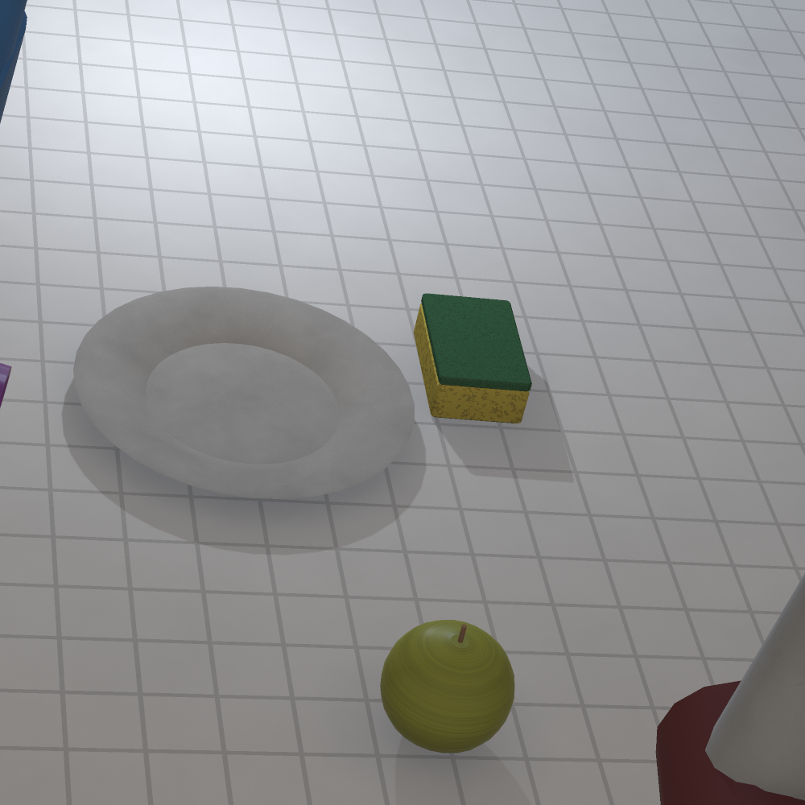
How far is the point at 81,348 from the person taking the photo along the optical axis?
135.7cm

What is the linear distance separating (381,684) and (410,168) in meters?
0.540

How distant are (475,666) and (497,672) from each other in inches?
0.52

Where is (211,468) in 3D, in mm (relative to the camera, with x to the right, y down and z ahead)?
(-105, 37, 1300)

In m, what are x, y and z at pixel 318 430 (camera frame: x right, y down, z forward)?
(-0.048, 0.016, 1.357)

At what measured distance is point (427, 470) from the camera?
1.354 meters

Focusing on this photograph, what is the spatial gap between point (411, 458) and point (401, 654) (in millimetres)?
225

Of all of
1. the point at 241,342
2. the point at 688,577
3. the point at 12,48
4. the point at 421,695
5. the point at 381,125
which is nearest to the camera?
the point at 12,48

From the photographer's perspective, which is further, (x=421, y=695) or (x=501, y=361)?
(x=501, y=361)

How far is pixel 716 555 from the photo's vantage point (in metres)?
1.343

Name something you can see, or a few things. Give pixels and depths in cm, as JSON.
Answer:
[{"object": "plate", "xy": [244, 393], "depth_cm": 137.2}]

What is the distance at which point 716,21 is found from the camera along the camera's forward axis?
1884 mm

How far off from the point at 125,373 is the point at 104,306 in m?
0.078

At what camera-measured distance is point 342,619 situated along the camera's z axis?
1.240 m

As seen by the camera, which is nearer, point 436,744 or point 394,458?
point 436,744

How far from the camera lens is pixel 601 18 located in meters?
1.848

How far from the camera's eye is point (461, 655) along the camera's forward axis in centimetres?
114.5

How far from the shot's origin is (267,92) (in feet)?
5.443
